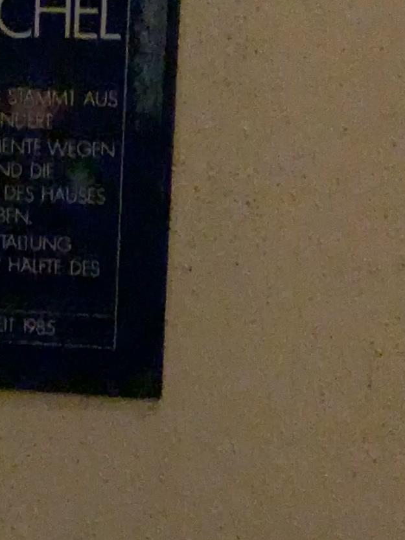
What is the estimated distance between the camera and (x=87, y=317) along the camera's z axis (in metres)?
0.63

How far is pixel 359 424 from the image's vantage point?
617 mm

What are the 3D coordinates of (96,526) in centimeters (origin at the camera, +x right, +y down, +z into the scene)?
(-7, 16, 64)

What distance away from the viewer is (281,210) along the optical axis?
615 millimetres

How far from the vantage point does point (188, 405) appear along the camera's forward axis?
0.63 m

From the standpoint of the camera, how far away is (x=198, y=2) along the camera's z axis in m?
0.61

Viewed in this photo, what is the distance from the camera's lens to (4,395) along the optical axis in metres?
0.64

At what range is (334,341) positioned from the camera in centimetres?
62

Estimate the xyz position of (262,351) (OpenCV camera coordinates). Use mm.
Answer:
(35, 49, 621)

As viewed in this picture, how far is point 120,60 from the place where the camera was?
61cm

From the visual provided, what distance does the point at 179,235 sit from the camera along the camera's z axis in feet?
2.05

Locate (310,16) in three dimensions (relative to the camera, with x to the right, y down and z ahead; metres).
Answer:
(0.06, -0.15, 0.61)
